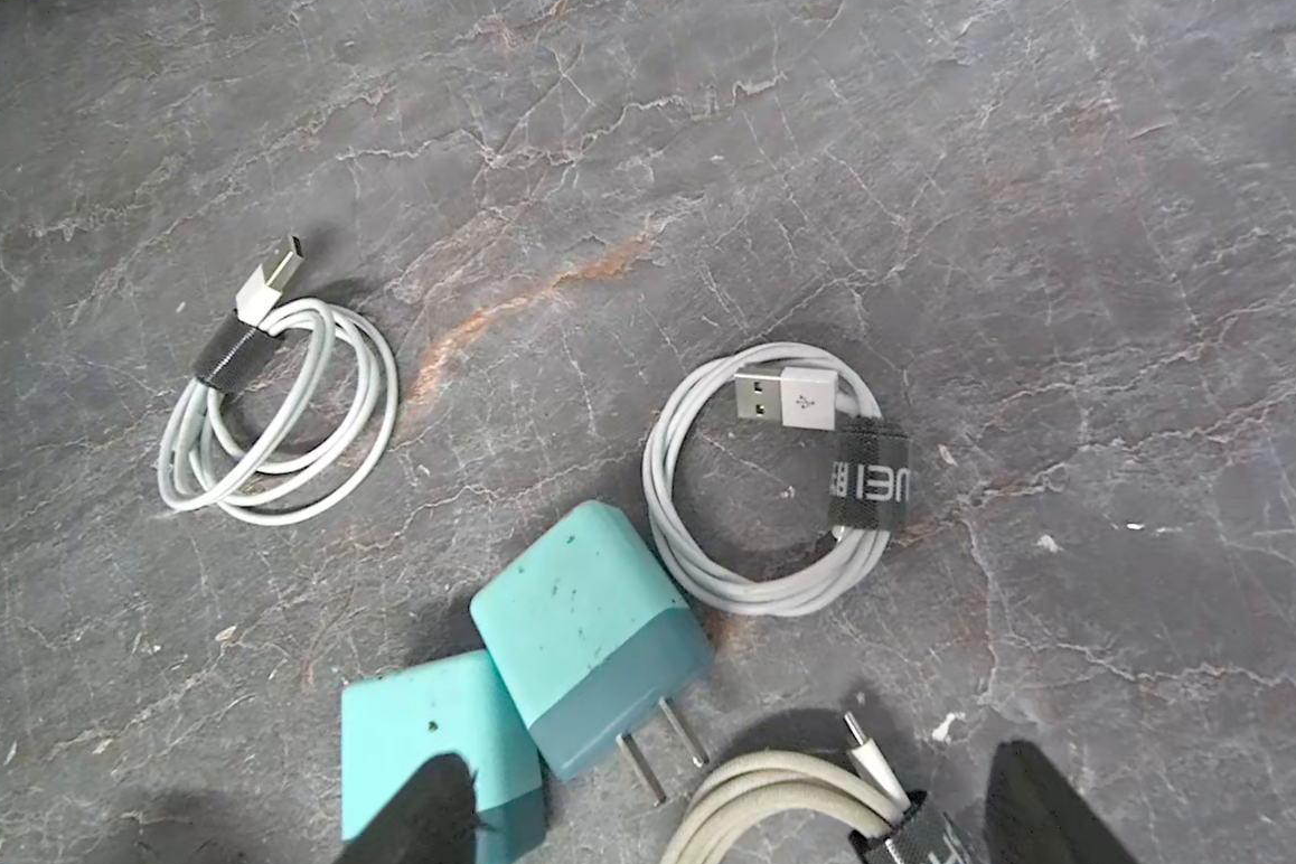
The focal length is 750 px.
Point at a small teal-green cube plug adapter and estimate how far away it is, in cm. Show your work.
Position in the image: (585, 621)
Opposite edges: (521, 712), (692, 612)
Apparent size = √((692 − 521)² + (712 − 612)²) = 198 px
True size ≈ 4.5 cm
Distance = focal length × true size / apparent size = 750 × 4.5 / 198 = 17.0 cm
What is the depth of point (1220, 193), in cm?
19.2
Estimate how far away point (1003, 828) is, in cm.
9.2
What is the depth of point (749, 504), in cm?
19.8
